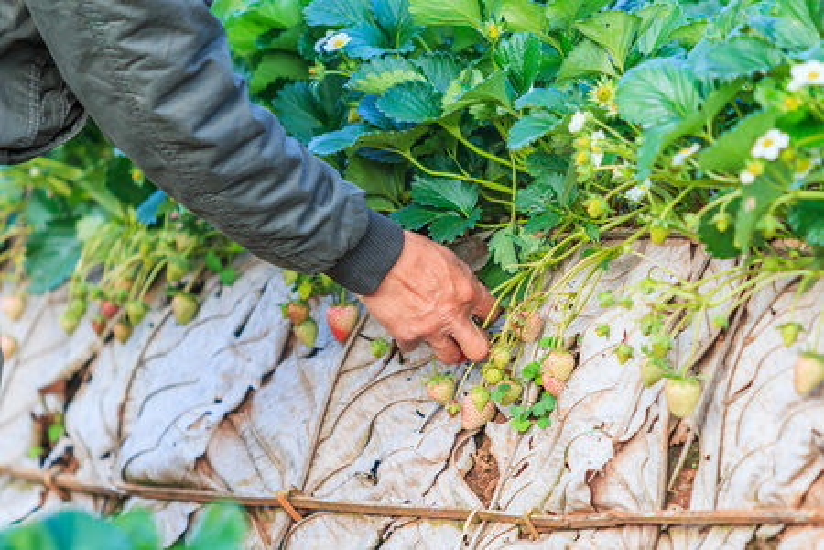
Let me know the length of the dark jacket cuff at x=370, y=257. I need it in m. Answer in JSON.
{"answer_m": 0.10}
Is the green leaf at x=737, y=57 or the dark jacket cuff at x=370, y=257 the nearer one? Answer in JSON.
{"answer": "green leaf"}
length the green leaf at x=737, y=57 please
I need it in m. Answer in JSON.
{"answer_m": 0.08}
